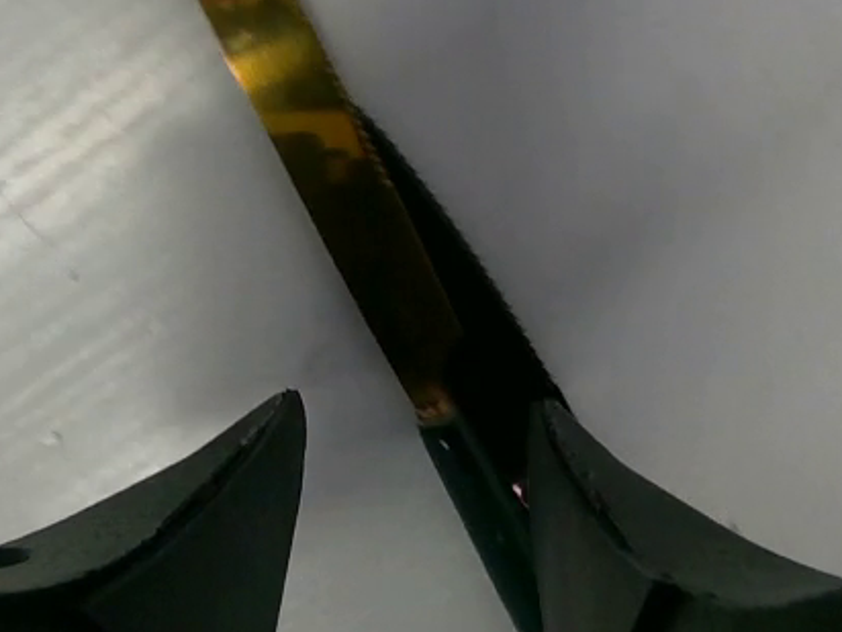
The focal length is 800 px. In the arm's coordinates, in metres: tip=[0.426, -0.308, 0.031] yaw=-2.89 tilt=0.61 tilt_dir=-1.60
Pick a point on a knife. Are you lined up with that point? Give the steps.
Knife: pixel (473, 377)
Where the gripper would land if it went straight down: (406, 393)
Offset right in the image: about 0.013 m
Offset up in the image: about 0.003 m
Image right, in the arm's axes = (cos(yaw), sin(yaw)) = (cos(-2.89), sin(-2.89)) = (-0.969, -0.249)
Image up, in the arm's axes = (-sin(yaw), cos(yaw)) = (0.249, -0.969)
Move = offset right * image right + offset up * image up = 0.013 * (-0.969, -0.249) + 0.003 * (0.249, -0.969) = (-0.012, -0.006) m
Target = tip + move = (0.426, -0.308) + (-0.012, -0.006) = (0.414, -0.314) m
Length of the move = sqrt((-0.012)^2 + (-0.006)^2) = 0.013 m
Lined up (within 0.02 m)? 0.013 < 0.02, so yes
